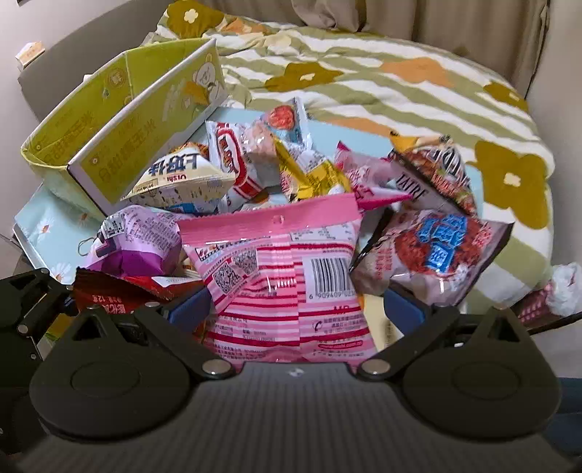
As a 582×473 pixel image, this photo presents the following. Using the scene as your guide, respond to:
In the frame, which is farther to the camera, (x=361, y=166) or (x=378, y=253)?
(x=361, y=166)

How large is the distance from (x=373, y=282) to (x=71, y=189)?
35.3cm

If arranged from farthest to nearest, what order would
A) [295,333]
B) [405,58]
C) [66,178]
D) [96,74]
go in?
1. [405,58]
2. [96,74]
3. [66,178]
4. [295,333]

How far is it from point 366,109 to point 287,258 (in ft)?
2.19

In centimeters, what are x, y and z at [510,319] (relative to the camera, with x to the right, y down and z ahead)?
(7.3, 3.1, 6.6)

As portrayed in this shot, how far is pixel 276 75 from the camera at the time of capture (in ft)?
2.74

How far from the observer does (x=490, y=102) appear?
663mm

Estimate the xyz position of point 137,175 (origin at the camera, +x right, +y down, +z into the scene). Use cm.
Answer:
(-20.3, -6.6, 30.3)

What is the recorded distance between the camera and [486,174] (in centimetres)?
52.0

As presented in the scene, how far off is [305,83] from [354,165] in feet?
2.06

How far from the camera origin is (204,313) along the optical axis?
119 millimetres

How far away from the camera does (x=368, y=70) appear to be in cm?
77.7

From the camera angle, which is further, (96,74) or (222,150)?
(96,74)

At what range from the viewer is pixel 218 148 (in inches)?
11.45

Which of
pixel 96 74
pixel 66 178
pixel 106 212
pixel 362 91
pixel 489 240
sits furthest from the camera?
pixel 362 91

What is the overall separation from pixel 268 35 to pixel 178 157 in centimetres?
103.8

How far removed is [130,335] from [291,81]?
0.88 m

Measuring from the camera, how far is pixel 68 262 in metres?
0.28

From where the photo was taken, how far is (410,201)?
0.807ft

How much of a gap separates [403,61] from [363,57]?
151mm

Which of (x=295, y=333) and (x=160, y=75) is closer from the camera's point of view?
(x=295, y=333)

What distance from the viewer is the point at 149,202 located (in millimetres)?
250

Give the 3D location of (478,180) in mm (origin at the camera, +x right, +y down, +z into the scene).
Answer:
(246, -63, 300)
